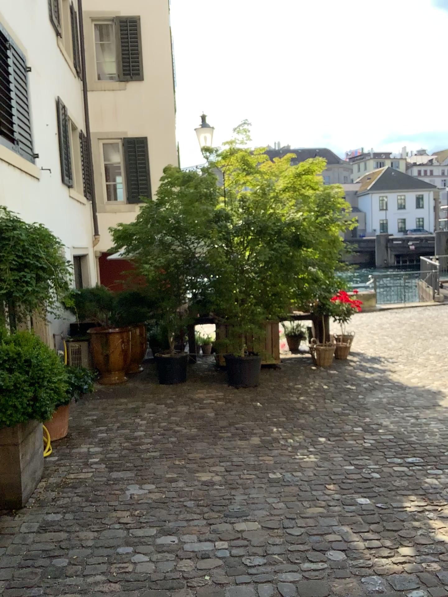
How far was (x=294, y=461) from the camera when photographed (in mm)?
3842

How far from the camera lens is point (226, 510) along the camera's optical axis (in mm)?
3070

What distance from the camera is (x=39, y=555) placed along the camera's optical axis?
2.62m

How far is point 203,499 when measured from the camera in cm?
324

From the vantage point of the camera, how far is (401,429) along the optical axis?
14.7ft

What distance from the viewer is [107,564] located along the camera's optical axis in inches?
99.5

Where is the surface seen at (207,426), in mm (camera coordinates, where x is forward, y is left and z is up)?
(4750, 164, -1234)

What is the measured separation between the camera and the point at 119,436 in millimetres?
4535

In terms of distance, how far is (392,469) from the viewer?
3648 mm

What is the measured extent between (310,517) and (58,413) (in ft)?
8.10

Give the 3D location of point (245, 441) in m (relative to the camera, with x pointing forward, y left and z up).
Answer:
(4.35, -0.17, -1.25)

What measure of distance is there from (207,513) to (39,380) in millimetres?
1363

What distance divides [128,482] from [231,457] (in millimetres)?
862

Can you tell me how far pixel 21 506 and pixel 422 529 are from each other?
7.98 feet

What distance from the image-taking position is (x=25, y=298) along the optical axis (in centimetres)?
405

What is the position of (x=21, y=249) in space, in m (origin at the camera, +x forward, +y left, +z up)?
(4.22, 1.72, 0.40)
